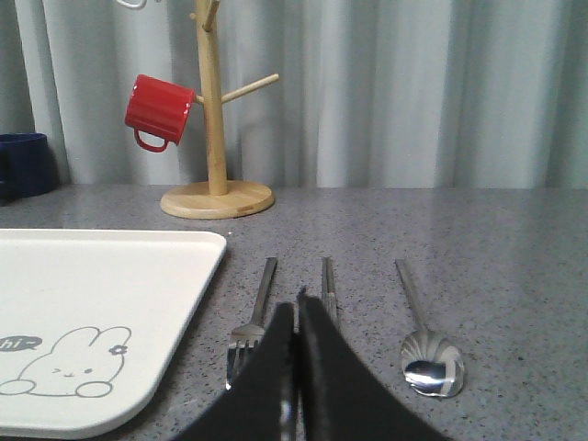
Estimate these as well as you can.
Q1. How far are the gripper fingertips from the white plate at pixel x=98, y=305?
Options: 0.14 m | 0.28 m | 0.10 m | 0.20 m
A1. 0.28 m

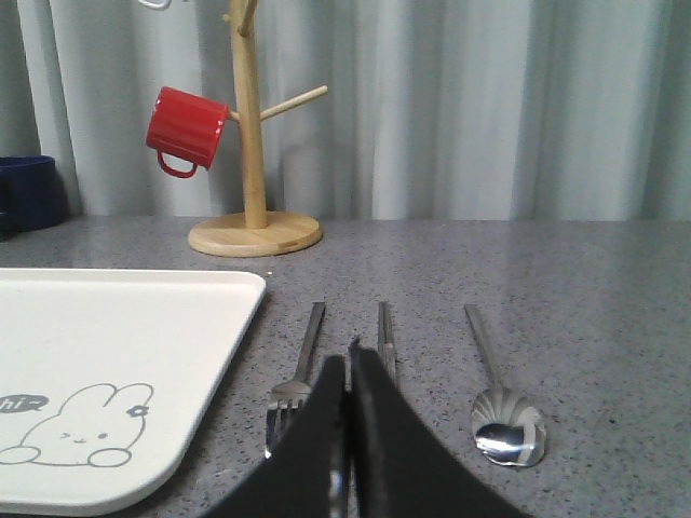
Q2. How far are the gripper fingertips from the white plate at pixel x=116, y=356?
Options: 0.08 m | 0.15 m | 0.04 m | 0.29 m
A2. 0.29 m

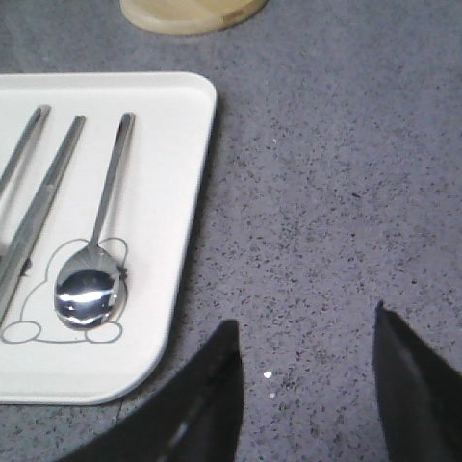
Q3. How far are the gripper fingertips from the white plate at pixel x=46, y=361?
Options: 0.20 m | 0.36 m
A3. 0.20 m

